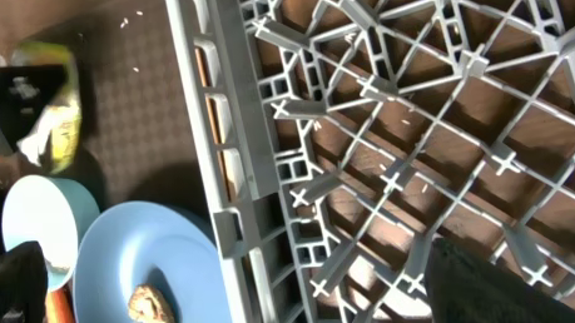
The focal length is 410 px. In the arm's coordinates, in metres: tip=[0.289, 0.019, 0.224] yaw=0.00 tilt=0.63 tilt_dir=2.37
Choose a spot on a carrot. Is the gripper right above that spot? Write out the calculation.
Carrot: at (58, 316)
Spot straight below the gripper: (382, 173)
Error right in the picture ≈ -0.342 m
Error up in the picture ≈ -0.180 m
Picture right, in the arm's axes = (cos(yaw), sin(yaw)) = (cos(0.00), sin(0.00)) = (1.000, 0.000)
Picture up, in the arm's axes = (-sin(yaw), cos(yaw)) = (0.000, 1.000)
Move = error right × picture right + error up × picture up = -0.342 × (1.000, 0.000) + (-0.180) × (0.000, 1.000) = (-0.342, -0.180) m
New position = tip + move = (0.289, 0.019) + (-0.342, -0.180) = (-0.053, -0.161) m
Length of the move = √((-0.342)² + (-0.180)²) = 0.386 m
Lined up (within 0.02 m)? 0.386 ≥ 0.02, so no
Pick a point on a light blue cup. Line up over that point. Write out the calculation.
Light blue cup: at (49, 215)
Spot straight below the gripper: (382, 173)
Error right in the picture ≈ -0.342 m
Error up in the picture ≈ -0.066 m
Picture right, in the arm's axes = (cos(yaw), sin(yaw)) = (cos(0.00), sin(0.00)) = (1.000, 0.000)
Picture up, in the arm's axes = (-sin(yaw), cos(yaw)) = (0.000, 1.000)
Move = error right × picture right + error up × picture up = -0.342 × (1.000, 0.000) + (-0.066) × (0.000, 1.000) = (-0.342, -0.066) m
New position = tip + move = (0.289, 0.019) + (-0.342, -0.066) = (-0.053, -0.047) m
Length of the move = √((-0.342)² + (-0.066)²) = 0.348 m
Lined up to begin with (within 0.02 m)? 0.348 ≥ 0.02, so no
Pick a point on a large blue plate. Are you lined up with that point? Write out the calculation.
Large blue plate: at (144, 247)
Spot straight below the gripper: (382, 173)
Error right in the picture ≈ -0.223 m
Error up in the picture ≈ -0.087 m
Picture right, in the arm's axes = (cos(yaw), sin(yaw)) = (cos(0.00), sin(0.00)) = (1.000, 0.000)
Picture up, in the arm's axes = (-sin(yaw), cos(yaw)) = (0.000, 1.000)
Move = error right × picture right + error up × picture up = -0.223 × (1.000, 0.000) + (-0.087) × (0.000, 1.000) = (-0.223, -0.087) m
New position = tip + move = (0.289, 0.019) + (-0.223, -0.087) = (0.066, -0.068) m
Length of the move = √((-0.223)² + (-0.087)²) = 0.239 m
Lined up (within 0.02 m)? 0.239 ≥ 0.02, so no
